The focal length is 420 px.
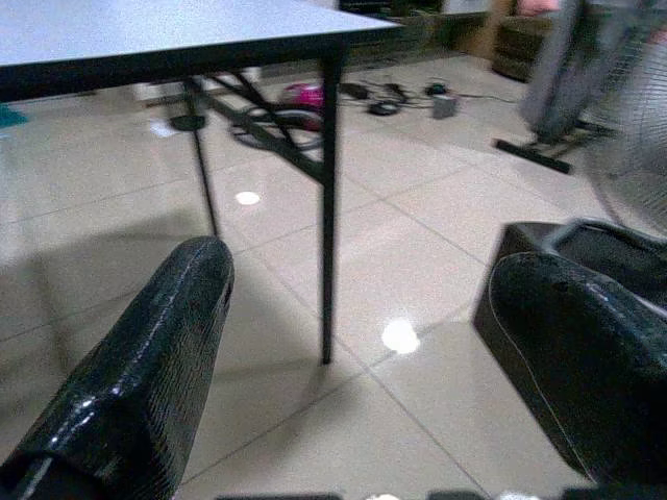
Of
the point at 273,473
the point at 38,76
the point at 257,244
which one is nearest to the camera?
the point at 38,76

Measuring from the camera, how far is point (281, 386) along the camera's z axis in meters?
0.902

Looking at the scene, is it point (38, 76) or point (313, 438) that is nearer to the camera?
point (38, 76)

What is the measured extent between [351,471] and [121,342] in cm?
82.1

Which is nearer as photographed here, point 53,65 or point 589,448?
point 589,448

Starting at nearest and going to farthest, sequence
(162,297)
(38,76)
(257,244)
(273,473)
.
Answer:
(162,297) < (38,76) < (273,473) < (257,244)

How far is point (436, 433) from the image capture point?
838 millimetres

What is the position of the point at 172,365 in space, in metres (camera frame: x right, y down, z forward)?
(-0.025, 0.018, 0.065)

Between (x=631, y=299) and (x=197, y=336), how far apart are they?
7.5 cm

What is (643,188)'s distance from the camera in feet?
2.121

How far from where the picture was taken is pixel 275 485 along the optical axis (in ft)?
2.480

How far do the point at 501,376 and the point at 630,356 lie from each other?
97.3 centimetres

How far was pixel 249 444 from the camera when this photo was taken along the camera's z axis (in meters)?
0.810

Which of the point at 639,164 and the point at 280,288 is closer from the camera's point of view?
the point at 639,164

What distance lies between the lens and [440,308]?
1093 millimetres

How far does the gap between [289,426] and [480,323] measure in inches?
19.69

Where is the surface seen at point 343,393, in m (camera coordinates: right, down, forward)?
(0.020, 0.312, 0.898)

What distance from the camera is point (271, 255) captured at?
1227mm

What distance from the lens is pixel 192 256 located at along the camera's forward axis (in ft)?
0.293

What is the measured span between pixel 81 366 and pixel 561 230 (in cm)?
89.9

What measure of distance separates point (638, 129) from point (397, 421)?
25.85 inches

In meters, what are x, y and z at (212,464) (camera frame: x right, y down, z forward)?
(-0.224, 0.402, 0.780)

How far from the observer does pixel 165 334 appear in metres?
0.066
